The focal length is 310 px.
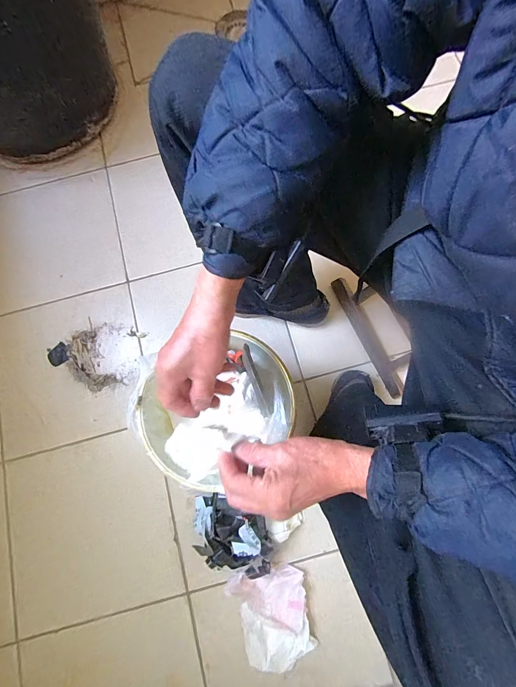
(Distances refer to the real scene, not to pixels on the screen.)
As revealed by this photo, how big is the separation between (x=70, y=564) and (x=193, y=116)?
77.5 centimetres

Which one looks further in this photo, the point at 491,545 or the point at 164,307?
the point at 164,307

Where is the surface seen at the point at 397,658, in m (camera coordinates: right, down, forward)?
(0.127, 0.287, 0.280)

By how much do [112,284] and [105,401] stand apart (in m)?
0.272

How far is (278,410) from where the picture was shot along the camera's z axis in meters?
0.399

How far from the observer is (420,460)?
0.263 m

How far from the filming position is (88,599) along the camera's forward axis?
577 millimetres

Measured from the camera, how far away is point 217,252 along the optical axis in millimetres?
275

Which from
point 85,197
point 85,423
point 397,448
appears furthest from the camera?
point 85,197

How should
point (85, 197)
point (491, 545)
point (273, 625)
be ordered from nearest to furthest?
point (491, 545) < point (273, 625) < point (85, 197)

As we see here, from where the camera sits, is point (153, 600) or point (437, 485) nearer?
point (437, 485)

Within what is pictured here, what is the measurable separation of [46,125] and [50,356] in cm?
55.1

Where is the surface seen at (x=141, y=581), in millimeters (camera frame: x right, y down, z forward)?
(-220, 452, 582)

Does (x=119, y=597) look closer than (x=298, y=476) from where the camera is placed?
No

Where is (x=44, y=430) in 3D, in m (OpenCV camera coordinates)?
(-0.452, 0.185, 0.649)

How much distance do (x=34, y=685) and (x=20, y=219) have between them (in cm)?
97.4

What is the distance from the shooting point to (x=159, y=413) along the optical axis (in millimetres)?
473

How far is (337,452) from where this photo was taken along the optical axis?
0.285 metres

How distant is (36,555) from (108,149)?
953mm

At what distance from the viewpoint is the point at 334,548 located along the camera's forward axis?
23.26 inches

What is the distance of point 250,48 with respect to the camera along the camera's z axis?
0.230 m

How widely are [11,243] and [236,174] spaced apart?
0.790 metres

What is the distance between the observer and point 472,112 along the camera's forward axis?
0.170 meters
